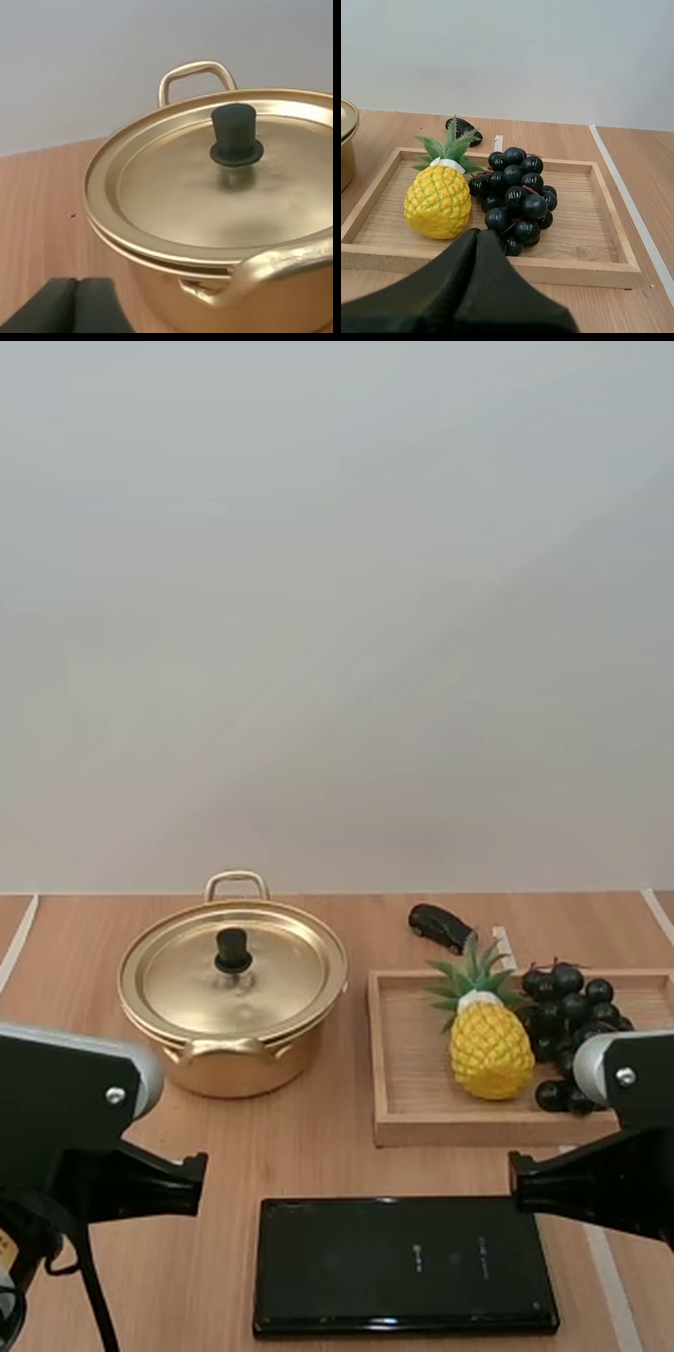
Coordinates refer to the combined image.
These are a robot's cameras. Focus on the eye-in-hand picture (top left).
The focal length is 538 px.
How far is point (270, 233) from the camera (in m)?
0.23
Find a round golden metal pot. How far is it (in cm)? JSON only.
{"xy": [266, 252], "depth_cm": 19.5}
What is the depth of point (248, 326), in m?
0.25
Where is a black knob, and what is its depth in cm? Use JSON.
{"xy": [237, 134], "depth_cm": 27.1}
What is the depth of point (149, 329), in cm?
29.3
